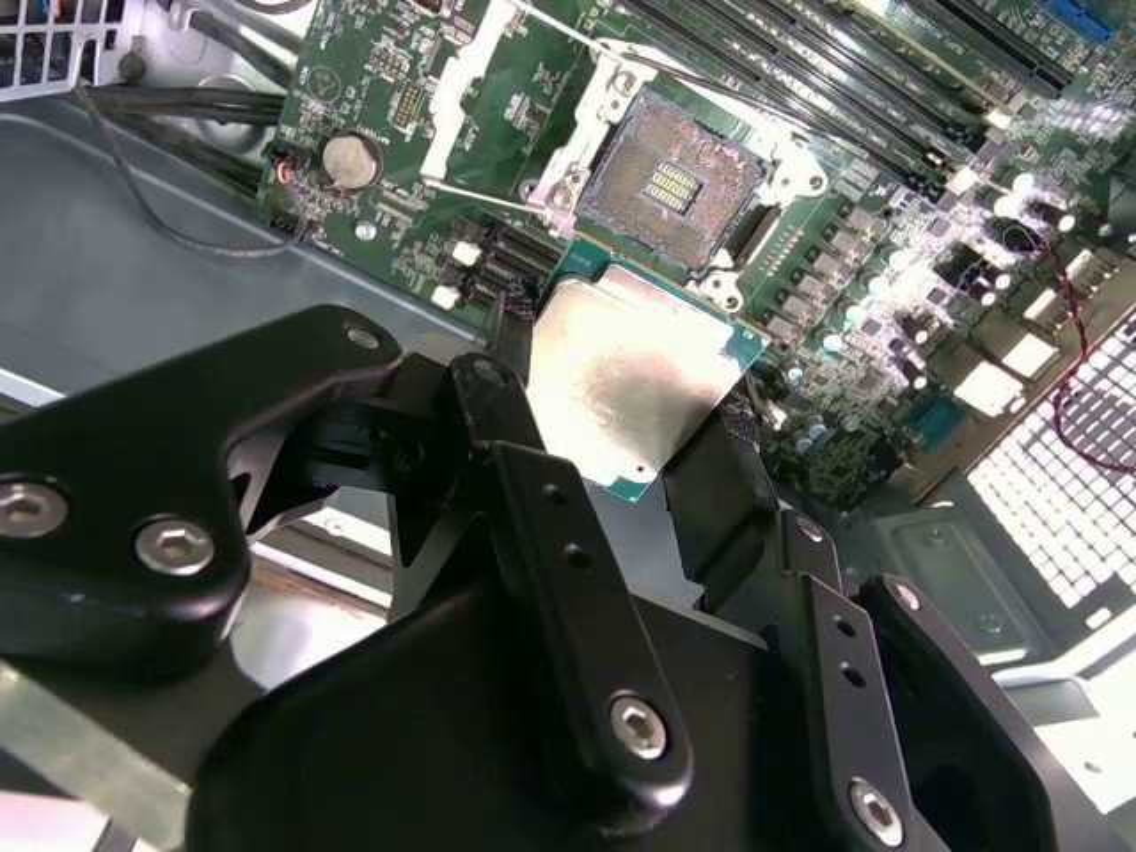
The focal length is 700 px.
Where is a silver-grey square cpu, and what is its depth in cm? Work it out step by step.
Pixel: (629, 382)
Edges: (534, 324), (700, 423)
Size in pixels = sqrt((700 - 534)^2 + (423 - 324)^2) = 193 px
True size: about 4.2 cm
Depth = focal length * true size / size in pixels = 700 * 4.2 / 193 = 15.2 cm
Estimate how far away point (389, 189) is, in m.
0.276
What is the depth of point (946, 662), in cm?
10.0
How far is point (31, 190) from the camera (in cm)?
23.2
